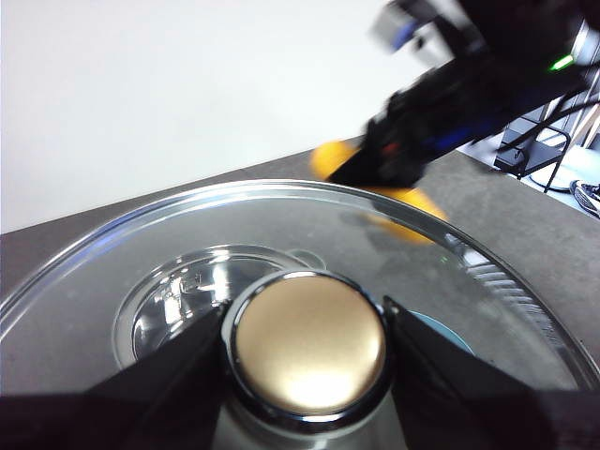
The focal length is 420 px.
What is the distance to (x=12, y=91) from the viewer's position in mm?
670

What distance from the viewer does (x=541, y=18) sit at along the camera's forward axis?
257mm

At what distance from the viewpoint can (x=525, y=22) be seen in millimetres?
261

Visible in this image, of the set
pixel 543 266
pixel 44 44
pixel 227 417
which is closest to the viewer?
pixel 227 417

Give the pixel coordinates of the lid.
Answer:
(282, 254)

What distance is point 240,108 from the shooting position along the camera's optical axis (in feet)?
3.07

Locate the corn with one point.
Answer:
(394,192)

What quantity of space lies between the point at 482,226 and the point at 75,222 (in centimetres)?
80.1

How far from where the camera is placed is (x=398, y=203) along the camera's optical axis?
0.22 meters

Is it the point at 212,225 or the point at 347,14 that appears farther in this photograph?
the point at 347,14

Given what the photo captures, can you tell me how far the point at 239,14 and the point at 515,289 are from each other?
797 millimetres

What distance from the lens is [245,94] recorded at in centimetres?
92.2

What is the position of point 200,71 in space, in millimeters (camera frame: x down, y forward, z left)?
(-301, 835, 208)

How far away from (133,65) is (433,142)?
0.63m

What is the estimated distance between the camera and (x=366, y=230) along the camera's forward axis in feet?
0.76

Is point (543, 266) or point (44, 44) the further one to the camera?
point (543, 266)

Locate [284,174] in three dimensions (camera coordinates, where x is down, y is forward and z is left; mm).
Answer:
(-120, 1008, 53)

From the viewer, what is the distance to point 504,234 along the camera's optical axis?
2.814ft

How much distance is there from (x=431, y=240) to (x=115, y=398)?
0.580 ft
